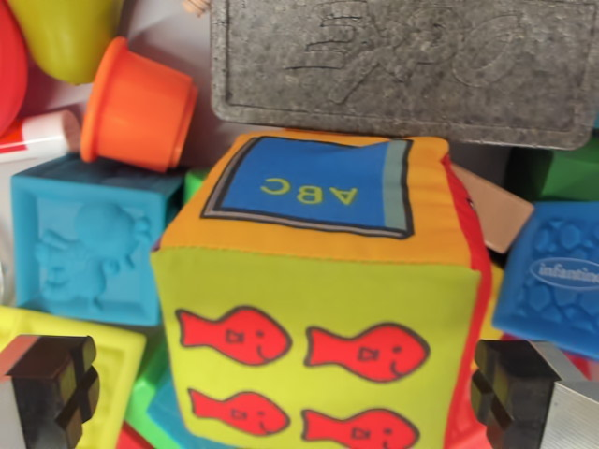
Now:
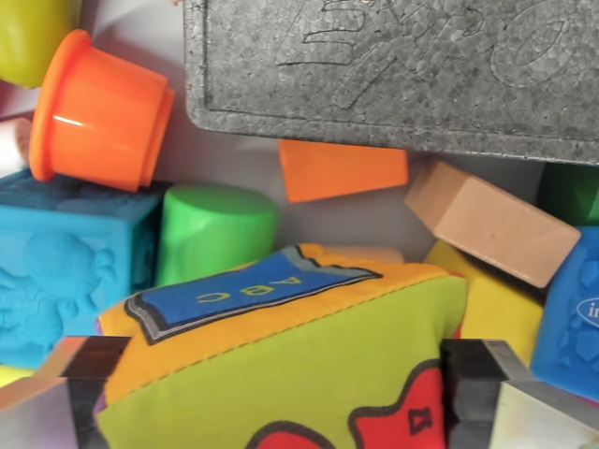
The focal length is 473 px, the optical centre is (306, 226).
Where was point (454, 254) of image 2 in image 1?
hidden
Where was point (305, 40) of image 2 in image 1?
[307, 49]
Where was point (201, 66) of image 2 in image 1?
[224, 70]
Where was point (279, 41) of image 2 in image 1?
[286, 50]
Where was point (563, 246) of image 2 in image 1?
[520, 217]
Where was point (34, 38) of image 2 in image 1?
[83, 44]
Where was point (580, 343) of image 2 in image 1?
[533, 297]
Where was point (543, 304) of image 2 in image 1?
[503, 267]
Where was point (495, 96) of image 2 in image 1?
[457, 94]
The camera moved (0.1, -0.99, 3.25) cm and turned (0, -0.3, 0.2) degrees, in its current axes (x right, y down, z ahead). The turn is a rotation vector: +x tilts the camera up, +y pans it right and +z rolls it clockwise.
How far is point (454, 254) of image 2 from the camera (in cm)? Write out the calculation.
Match in image 1: hidden, so can't triangulate
Estimated depth ~ 18.1 cm
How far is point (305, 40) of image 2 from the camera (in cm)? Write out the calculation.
Match in image 1: (307, 49)
Lens distortion: small
Corrected for the turn = (307, 49) rotated by (0, 0.3, -0.2) degrees = (309, 49)
Disparity in y = 49 - 40 = 9 px, too small to triangulate
Estimated depth ~ 12.7 cm
